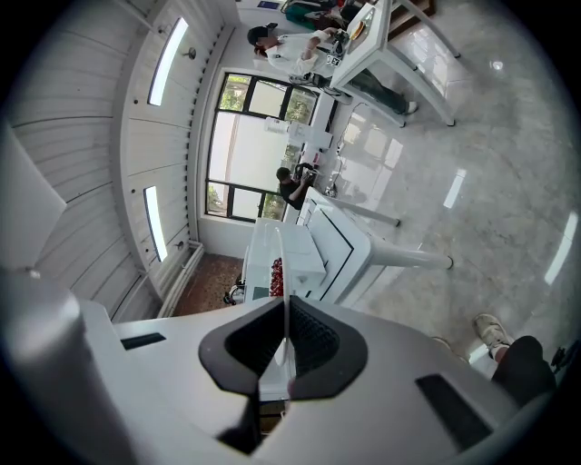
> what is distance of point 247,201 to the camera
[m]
About 3.468 m.
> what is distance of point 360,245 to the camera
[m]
About 0.316 m.
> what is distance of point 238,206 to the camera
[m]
About 3.509 m.
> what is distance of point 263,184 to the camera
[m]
About 3.309 m.
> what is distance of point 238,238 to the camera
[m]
About 3.640 m.
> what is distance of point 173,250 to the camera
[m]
About 2.589 m.
